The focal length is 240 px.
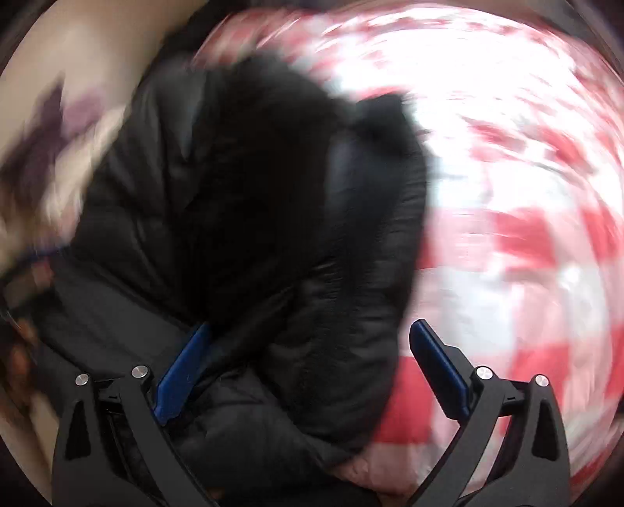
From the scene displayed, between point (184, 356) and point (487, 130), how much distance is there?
30.9cm

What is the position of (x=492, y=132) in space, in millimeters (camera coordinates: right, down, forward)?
(193, -129, 175)

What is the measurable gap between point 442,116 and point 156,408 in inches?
12.53

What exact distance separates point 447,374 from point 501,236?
13.3 centimetres

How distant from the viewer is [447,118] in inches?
7.94

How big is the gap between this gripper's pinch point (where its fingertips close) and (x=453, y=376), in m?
0.08

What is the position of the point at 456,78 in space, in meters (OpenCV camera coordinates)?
(0.213, -0.256, 0.229)

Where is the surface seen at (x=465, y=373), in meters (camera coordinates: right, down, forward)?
(0.049, 0.038, 0.058)

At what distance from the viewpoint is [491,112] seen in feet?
0.61

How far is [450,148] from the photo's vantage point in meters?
0.18

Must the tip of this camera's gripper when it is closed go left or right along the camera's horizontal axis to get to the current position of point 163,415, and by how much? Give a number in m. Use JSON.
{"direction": "left", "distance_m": 0.045}

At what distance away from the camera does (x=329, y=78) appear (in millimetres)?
321

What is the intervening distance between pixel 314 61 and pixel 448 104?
0.33 metres

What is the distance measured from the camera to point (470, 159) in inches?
6.75

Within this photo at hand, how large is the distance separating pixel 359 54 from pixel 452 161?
34.8 cm

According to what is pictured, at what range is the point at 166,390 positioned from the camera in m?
0.06

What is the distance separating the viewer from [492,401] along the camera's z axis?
0.04 m

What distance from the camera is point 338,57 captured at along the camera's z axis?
0.36 metres

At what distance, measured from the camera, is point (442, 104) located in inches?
8.41
